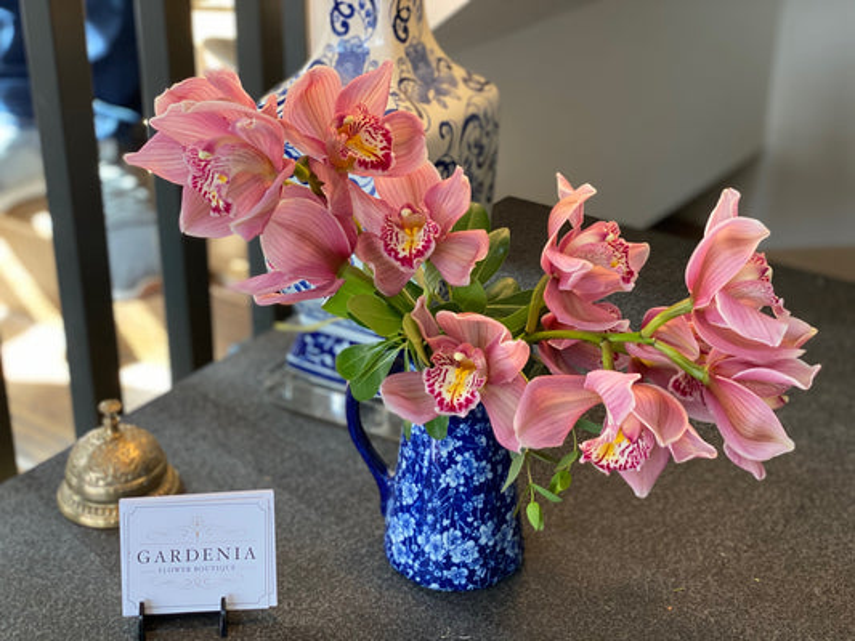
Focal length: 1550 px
Estimate the distance from the camera to the blue ceramic jug near (446, 503). 100.4 centimetres.
Given the white business card near (198, 552) and the orchid bloom near (623, 427), return the one farther from the camera. The white business card.
Estimate the true distance between the blue ceramic jug near (446, 503) and the white business card near (198, 552). 16.2 centimetres.
Does the camera see the spot at (352, 289) at a greater distance than the spot at (376, 419)? (yes/no) No.
The flower arrangement near (464, 294) — depth? 92.3 centimetres.
I want the one farther from the camera, the pitcher handle near (368, 451) or the spot at (605, 385). The pitcher handle near (368, 451).
Depth to the spot at (214, 226), please. 87.6 centimetres.
